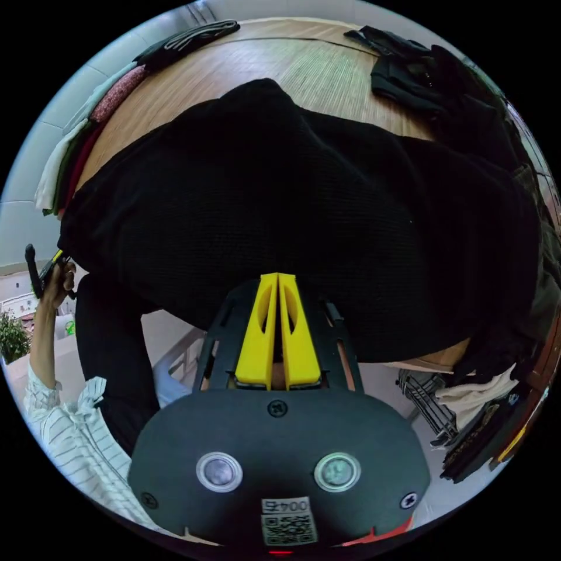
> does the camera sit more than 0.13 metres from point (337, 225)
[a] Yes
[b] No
a
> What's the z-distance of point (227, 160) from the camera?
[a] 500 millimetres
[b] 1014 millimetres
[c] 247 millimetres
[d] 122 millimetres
c
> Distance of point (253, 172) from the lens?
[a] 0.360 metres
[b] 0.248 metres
b
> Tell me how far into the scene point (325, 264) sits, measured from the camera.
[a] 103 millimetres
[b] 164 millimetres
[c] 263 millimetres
c
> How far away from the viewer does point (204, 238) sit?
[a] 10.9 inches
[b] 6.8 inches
a
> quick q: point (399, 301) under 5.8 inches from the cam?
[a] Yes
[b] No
b
